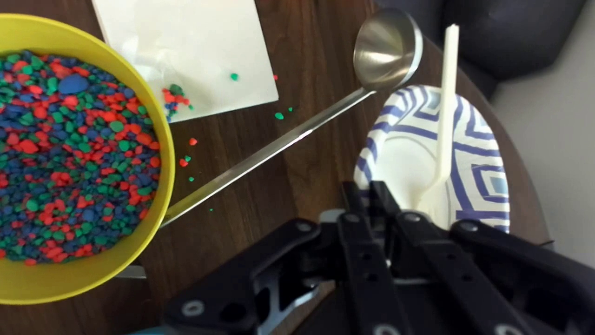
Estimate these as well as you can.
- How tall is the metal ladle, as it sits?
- 4.6 cm
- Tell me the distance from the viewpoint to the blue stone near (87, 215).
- 23.9 cm
